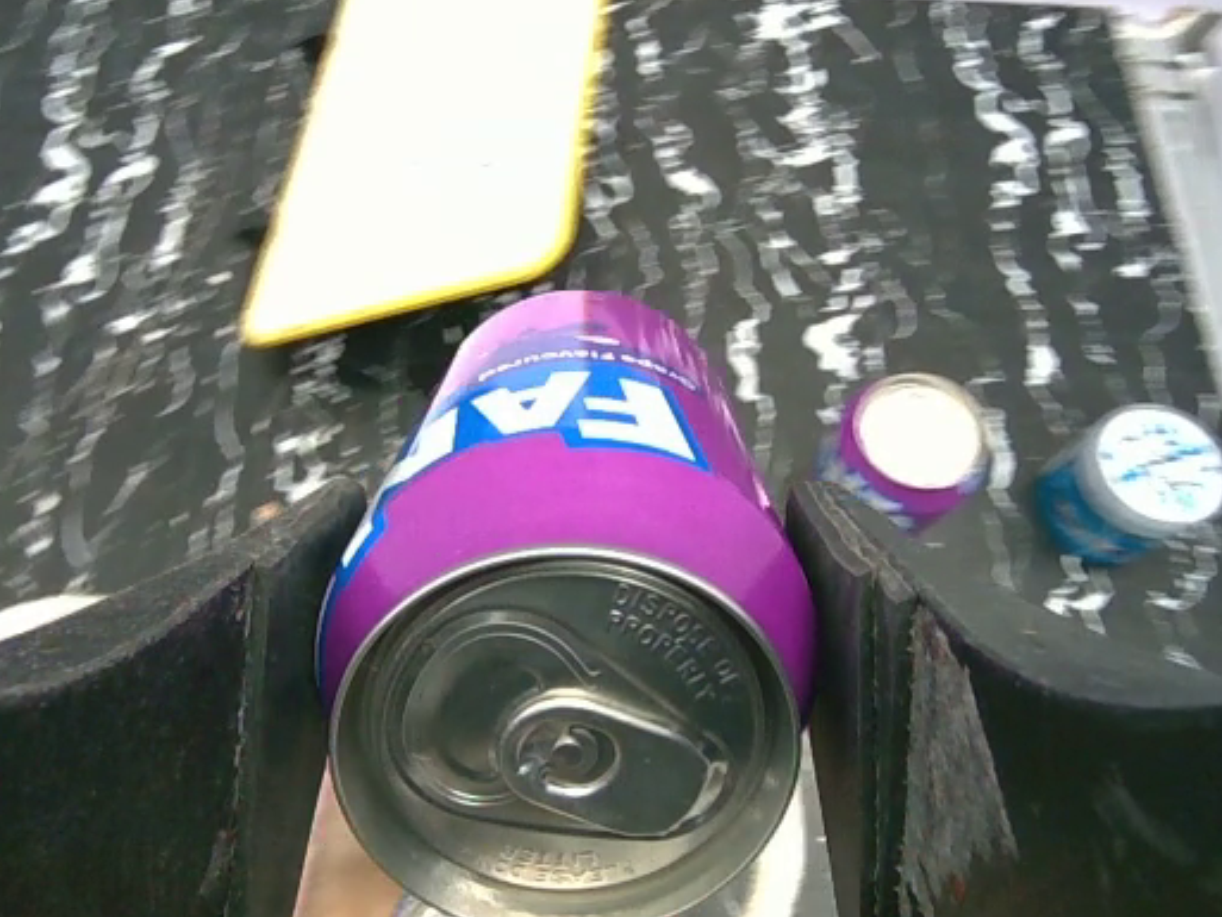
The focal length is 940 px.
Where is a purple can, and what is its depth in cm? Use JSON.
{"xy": [565, 629], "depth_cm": 10.3}
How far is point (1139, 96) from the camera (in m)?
0.649
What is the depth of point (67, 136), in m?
0.580
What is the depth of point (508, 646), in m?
0.103
